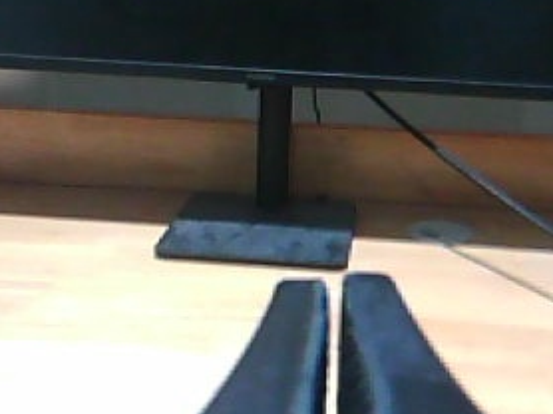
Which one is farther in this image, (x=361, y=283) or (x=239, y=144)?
(x=239, y=144)

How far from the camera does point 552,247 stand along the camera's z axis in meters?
0.951

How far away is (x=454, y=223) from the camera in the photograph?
3.287 ft

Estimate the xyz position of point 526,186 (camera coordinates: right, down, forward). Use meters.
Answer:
(0.271, -0.022, 1.055)

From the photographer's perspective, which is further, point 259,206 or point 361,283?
point 259,206

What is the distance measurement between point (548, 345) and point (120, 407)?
32.3 cm

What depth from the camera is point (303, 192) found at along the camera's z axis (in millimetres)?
1053

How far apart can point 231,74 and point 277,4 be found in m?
0.079

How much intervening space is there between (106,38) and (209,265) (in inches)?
9.21

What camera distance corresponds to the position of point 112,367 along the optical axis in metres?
0.700

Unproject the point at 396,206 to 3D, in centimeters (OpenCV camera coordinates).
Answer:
(12.9, -0.1, 104.8)

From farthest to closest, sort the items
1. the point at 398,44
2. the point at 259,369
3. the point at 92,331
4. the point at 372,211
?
the point at 372,211
the point at 398,44
the point at 92,331
the point at 259,369

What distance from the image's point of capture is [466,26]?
881mm

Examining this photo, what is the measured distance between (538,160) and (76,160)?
0.496 m

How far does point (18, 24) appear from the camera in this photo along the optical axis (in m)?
0.918

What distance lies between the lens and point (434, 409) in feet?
0.287

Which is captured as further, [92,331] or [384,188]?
[384,188]

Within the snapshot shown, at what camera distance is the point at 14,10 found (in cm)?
91.4

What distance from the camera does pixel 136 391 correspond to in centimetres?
67.3

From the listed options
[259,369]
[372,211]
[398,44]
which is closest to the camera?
[259,369]

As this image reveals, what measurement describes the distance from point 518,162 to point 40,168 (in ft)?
1.685

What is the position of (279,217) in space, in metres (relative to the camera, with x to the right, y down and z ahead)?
(0.004, 0.011, 0.974)

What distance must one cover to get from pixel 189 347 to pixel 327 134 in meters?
0.373
